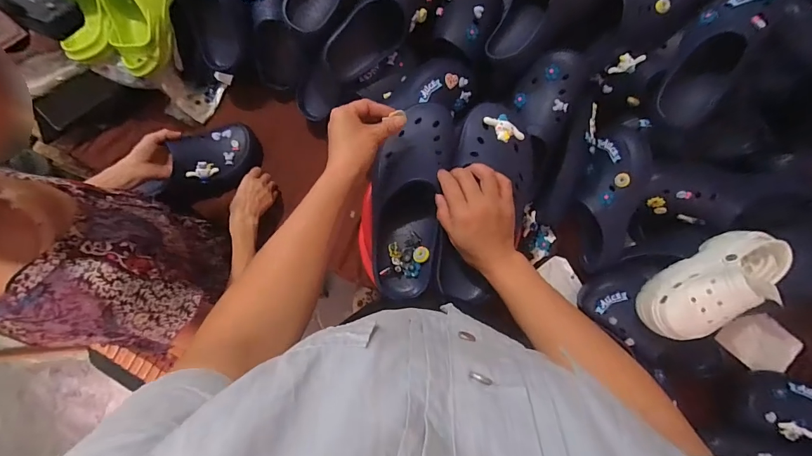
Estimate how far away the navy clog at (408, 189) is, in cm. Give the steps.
Edges: (421, 103), (393, 300)
Actual span ~ 28.2 cm
Apparent span = sqrt((421 - 393)**2 + (300 - 103)**2) = 199 px
Focal length ~ 390 px
Distance from the camera = focal length * actual span / apparent span = 390 * 28.2 / 199 = 55.3 cm
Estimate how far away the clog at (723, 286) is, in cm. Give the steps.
Edges: (638, 316), (792, 249)
Actual span ~ 28.2 cm
Apparent span = sqrt((792 - 638)**2 + (316 - 249)**2) = 168 px
Distance from the camera = focal length * actual span / apparent span = 390 * 28.2 / 168 = 65.5 cm
